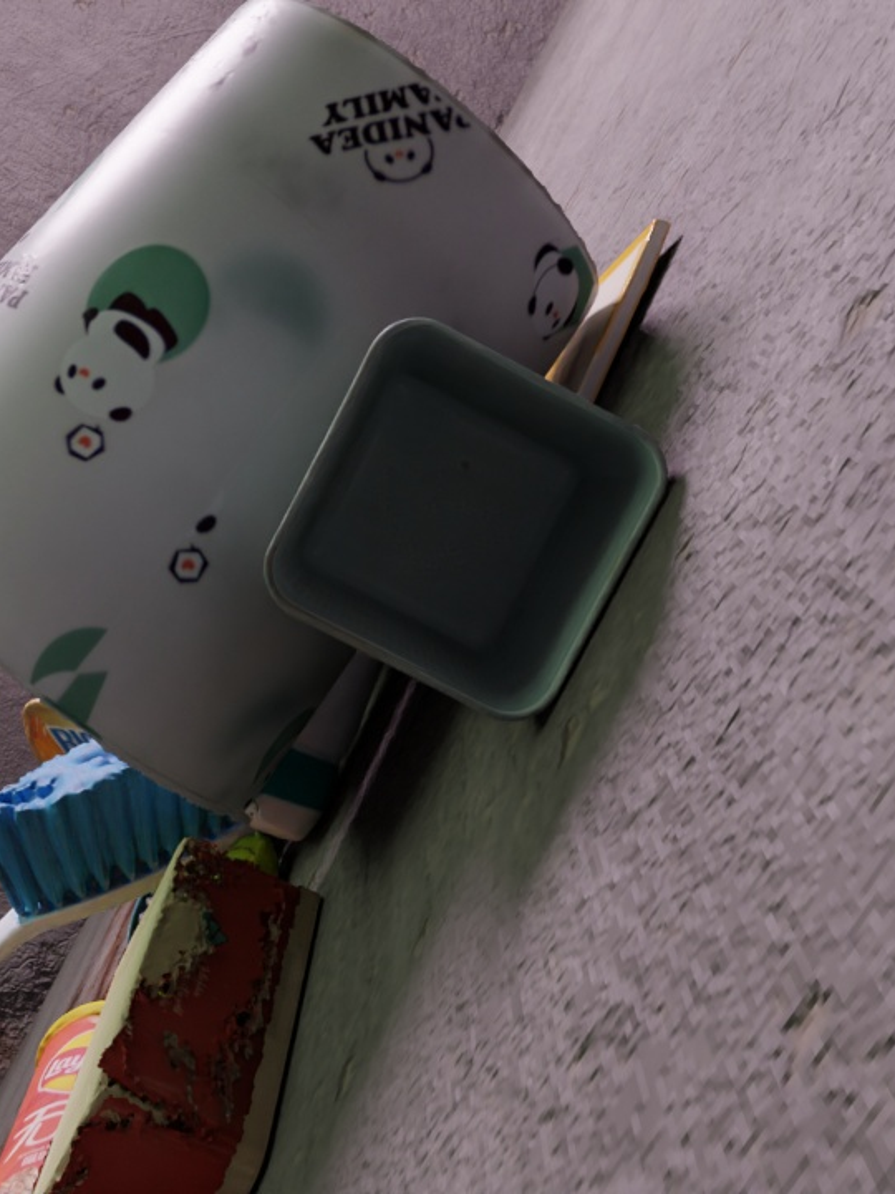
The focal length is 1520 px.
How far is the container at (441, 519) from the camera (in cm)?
47.0
